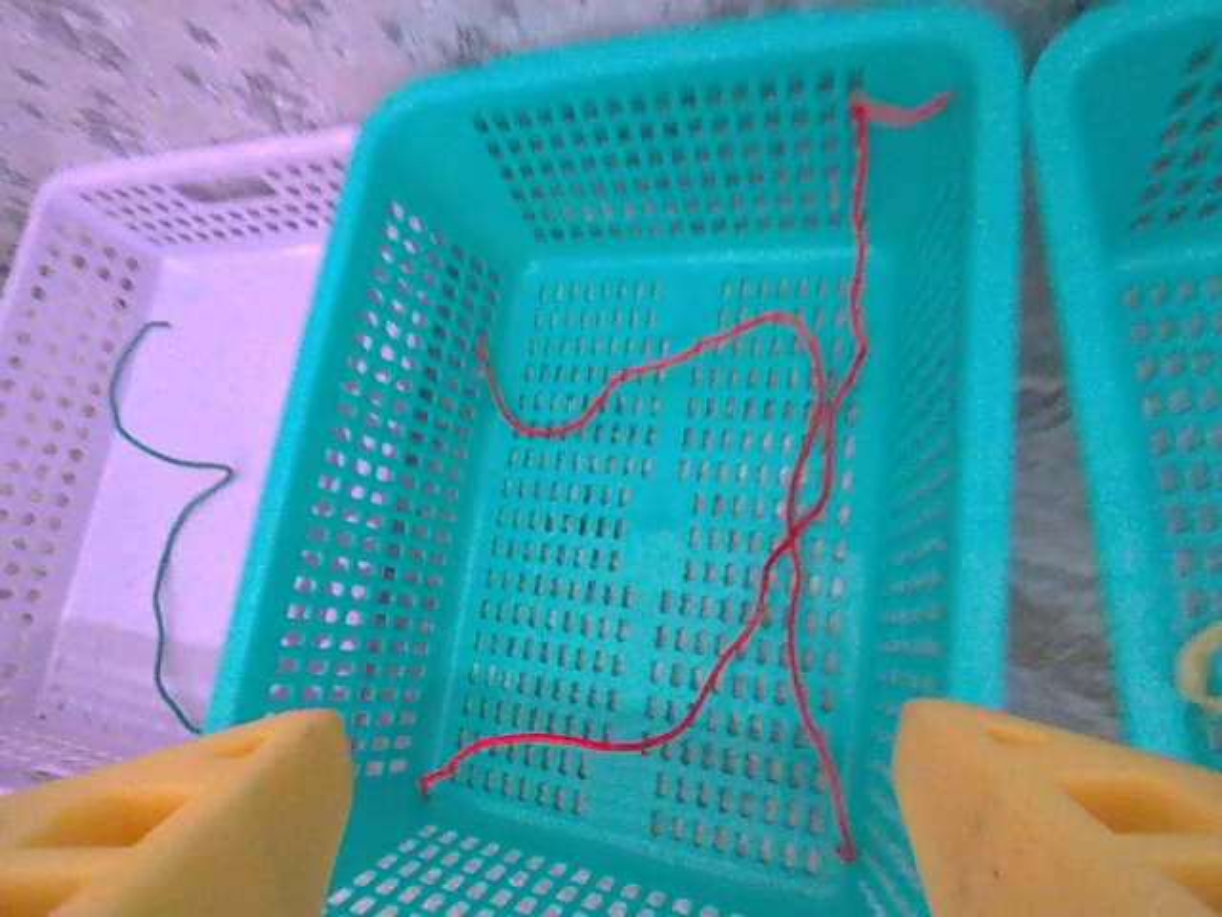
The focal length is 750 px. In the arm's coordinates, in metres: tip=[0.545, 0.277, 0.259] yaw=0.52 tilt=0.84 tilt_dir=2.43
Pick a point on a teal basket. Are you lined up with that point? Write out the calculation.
Teal basket: pixel (596, 205)
Spot straight below the gripper: (821, 723)
Error right in the image ≈ -0.075 m
Error up in the image ≈ 0.234 m
Image right, in the arm's axes = (cos(yaw), sin(yaw)) = (cos(0.52), sin(0.52)) = (0.868, 0.497)
Image up, in the arm's axes = (-sin(yaw), cos(yaw)) = (-0.497, 0.868)
Move = error right * image right + error up * image up = -0.075 * (0.868, 0.497) + 0.234 * (-0.497, 0.868) = (-0.181, 0.166) m
Target = tip + move = (0.545, 0.277) + (-0.181, 0.166) = (0.364, 0.443) m
Length of the move = sqrt((-0.181)^2 + 0.166^2) = 0.246 m
Lined up (within 0.02 m)? 0.246 >= 0.02, so no
